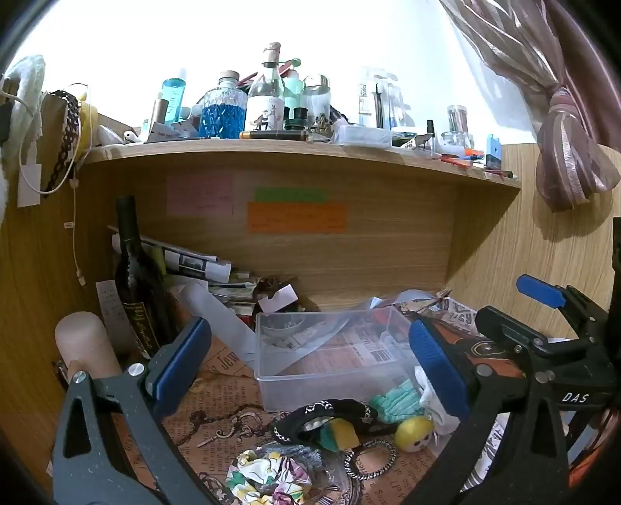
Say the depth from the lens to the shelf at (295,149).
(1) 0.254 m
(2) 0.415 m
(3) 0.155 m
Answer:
(1) 0.254 m
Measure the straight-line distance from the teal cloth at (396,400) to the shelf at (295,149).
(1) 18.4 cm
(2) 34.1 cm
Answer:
(2) 34.1 cm
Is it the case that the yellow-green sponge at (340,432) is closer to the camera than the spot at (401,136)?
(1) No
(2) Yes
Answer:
(2) Yes
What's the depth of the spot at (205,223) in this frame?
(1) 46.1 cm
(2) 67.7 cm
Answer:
(1) 46.1 cm
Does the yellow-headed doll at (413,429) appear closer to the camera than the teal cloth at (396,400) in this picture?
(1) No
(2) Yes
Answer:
(2) Yes
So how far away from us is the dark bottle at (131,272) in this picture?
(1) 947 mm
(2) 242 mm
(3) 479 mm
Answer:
(2) 242 mm
